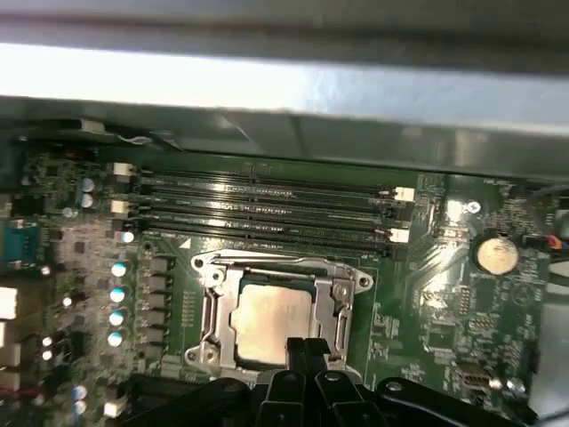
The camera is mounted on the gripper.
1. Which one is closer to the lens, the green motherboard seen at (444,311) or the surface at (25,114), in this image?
The surface at (25,114)
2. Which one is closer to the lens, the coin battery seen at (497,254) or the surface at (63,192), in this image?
The coin battery seen at (497,254)
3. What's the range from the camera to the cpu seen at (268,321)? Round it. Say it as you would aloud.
Twenty centimetres
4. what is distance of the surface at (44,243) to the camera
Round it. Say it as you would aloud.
Twenty-one centimetres
